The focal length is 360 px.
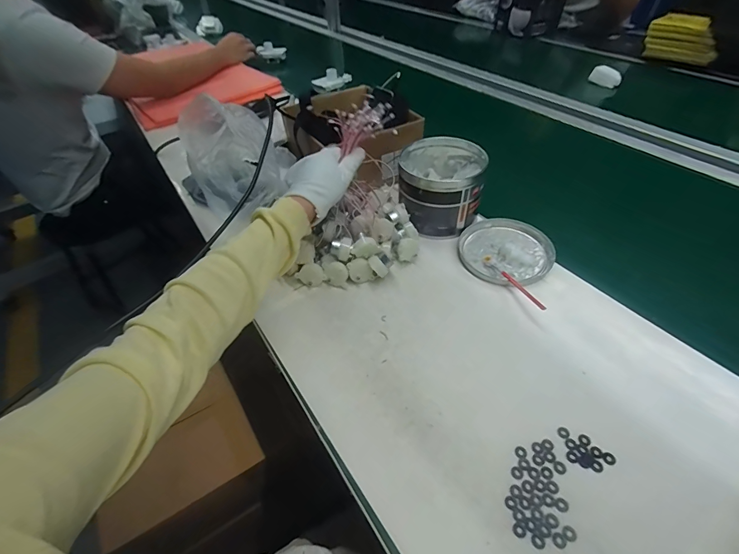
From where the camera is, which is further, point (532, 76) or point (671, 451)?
point (532, 76)

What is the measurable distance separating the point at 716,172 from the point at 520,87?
0.487 metres

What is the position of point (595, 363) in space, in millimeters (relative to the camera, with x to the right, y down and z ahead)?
(248, 95, 391)

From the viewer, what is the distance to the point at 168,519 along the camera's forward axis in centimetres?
51.4

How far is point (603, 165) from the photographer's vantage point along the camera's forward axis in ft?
2.610

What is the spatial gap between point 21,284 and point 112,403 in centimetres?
154.6

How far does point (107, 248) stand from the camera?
1285 mm

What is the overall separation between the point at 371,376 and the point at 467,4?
1.635 metres

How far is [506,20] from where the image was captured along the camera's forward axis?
50.06 inches

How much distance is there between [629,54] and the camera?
3.685 feet

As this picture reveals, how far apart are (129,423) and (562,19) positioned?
1.650 m

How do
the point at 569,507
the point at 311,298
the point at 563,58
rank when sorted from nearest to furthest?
the point at 569,507 < the point at 311,298 < the point at 563,58

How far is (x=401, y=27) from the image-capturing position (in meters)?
1.740

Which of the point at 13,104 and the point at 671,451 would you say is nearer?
the point at 671,451

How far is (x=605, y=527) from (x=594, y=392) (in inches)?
4.79

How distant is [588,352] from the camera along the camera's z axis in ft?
1.311

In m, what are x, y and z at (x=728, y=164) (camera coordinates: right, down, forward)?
(0.695, -0.218, 0.692)

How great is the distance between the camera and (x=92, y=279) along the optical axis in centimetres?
137.9

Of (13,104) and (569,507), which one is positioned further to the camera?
(13,104)

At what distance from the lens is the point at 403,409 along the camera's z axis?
0.372 m

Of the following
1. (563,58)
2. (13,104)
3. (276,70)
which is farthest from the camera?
(563,58)

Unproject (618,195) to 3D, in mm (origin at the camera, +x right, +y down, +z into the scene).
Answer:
(558, -184, 801)

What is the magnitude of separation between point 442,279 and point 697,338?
2.224 ft
